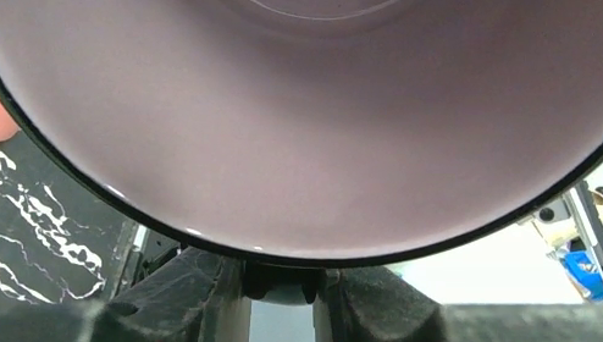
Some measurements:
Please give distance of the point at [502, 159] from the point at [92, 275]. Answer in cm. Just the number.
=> 49.4
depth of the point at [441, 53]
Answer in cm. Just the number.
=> 10.9
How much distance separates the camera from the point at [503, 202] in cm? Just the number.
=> 8.4
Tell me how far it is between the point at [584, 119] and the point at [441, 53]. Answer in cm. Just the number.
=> 3.7
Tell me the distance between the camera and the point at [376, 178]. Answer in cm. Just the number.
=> 9.9
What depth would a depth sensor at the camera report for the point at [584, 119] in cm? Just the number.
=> 7.9
